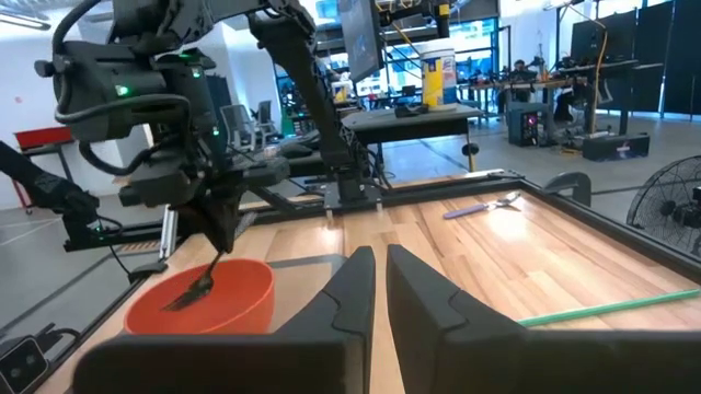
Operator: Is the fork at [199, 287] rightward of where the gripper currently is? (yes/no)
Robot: no
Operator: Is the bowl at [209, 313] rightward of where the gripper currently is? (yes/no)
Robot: no
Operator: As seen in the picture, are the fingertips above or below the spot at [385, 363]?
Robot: above
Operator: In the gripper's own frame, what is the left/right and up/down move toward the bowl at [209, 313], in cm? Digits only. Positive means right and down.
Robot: [-17.8, 22.1]
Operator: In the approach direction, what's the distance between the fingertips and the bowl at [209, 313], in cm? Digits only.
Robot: 25.1
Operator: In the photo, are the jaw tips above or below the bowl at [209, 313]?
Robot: above
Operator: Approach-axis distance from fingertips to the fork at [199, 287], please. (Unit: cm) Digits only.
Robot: 25.5
